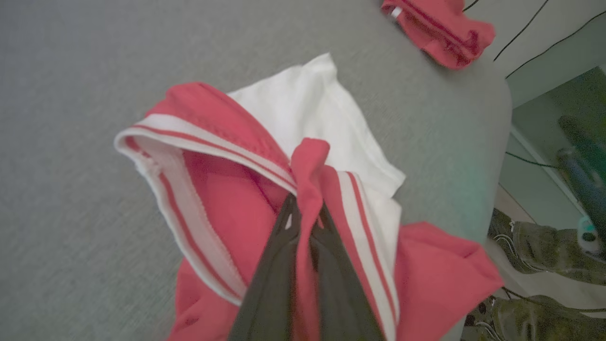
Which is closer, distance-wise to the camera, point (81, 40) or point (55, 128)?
point (55, 128)

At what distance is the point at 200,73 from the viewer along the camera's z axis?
18.5 cm

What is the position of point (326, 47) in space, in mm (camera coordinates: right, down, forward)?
(26, -146, 251)

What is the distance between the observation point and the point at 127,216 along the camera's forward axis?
5.20 inches

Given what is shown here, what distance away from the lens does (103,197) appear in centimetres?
13.1

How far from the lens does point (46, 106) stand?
13.8 centimetres

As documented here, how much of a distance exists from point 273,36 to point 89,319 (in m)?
0.261

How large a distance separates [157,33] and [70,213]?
155 millimetres

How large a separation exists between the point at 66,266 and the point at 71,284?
0.010 meters

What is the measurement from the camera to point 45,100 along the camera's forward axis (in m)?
0.139

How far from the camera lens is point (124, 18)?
0.183 meters

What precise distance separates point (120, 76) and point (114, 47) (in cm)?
3.1

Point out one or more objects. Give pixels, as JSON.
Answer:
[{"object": "jersey", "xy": [307, 157]}]

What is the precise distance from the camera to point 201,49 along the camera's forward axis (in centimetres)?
19.4

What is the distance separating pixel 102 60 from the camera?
16.2 centimetres

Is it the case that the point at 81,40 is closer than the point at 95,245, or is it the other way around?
the point at 95,245

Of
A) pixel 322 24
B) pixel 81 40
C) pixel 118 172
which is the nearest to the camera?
pixel 118 172

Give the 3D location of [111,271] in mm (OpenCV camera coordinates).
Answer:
(-103, 49, 121)
